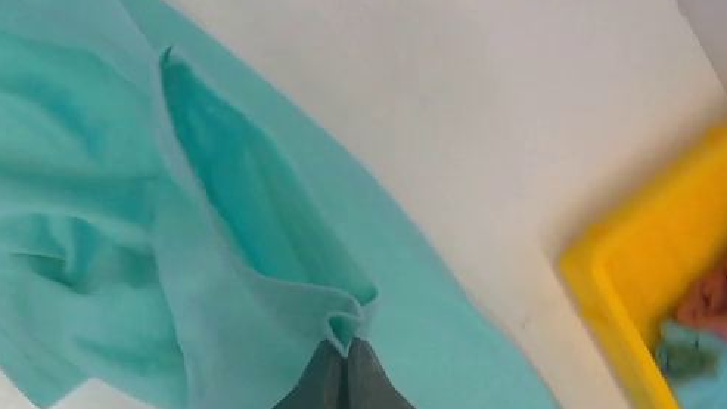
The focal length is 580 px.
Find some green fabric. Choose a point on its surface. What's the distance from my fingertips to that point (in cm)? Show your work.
Where the fingertips would meet: pixel (344, 346), depth ≈ 14.9 cm
Green fabric: pixel (103, 197), depth ≈ 35.6 cm
Ahead = object depth − fingertip depth = 35.6 − 14.9 = 20.7 cm
Right of the fingertips ≈ -15.2 cm
Down from the fingertips ≈ -6.8 cm
Distance = √(ahead² + right² + down²) = √(20.7² + (-15.2)² + (-6.8)²) = 26.6 cm
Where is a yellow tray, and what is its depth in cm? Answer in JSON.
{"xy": [628, 270], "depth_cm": 49.2}
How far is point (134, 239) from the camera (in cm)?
36.4
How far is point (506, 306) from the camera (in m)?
0.460
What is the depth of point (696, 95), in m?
0.501
